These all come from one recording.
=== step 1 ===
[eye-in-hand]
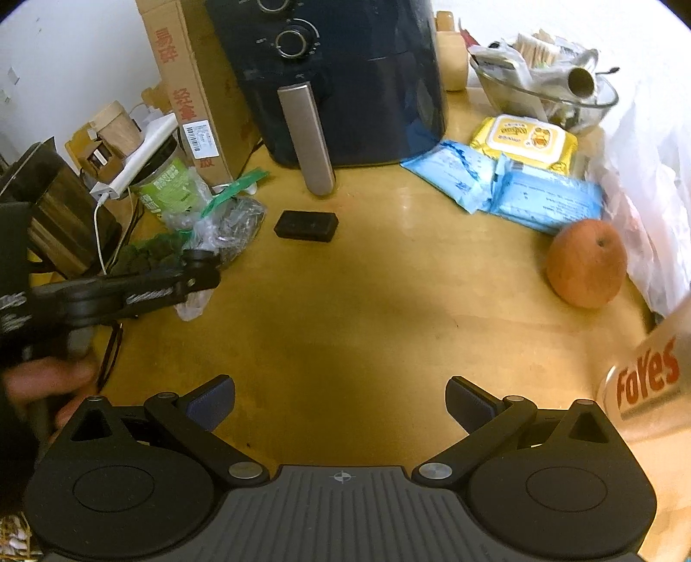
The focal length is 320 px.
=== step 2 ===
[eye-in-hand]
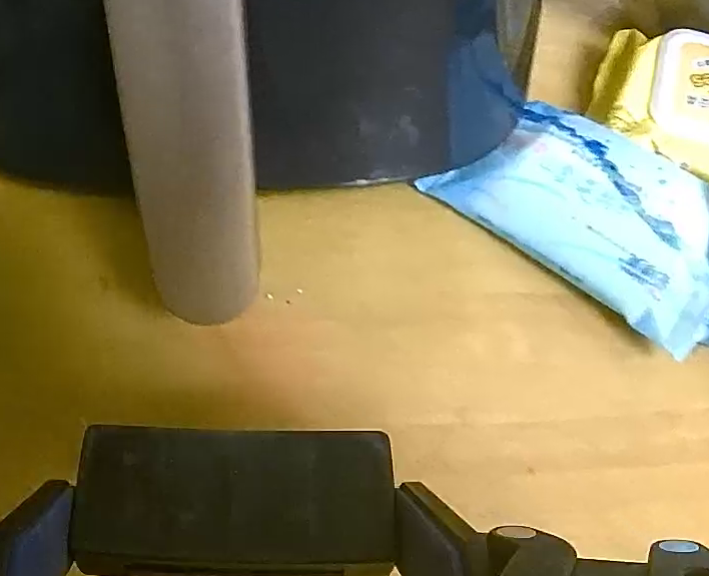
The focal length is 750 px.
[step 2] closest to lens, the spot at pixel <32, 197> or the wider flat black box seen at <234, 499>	The wider flat black box seen at <234, 499>
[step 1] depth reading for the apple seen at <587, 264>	202 mm
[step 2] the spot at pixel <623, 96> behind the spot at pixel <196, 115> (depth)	139 mm
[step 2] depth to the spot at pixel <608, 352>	265 mm
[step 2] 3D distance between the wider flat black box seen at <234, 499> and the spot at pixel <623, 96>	267 mm
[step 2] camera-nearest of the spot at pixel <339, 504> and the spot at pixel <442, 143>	The spot at pixel <339, 504>
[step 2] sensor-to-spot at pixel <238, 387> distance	247 mm
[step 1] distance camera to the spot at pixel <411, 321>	280 mm
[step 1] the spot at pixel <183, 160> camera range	396 mm
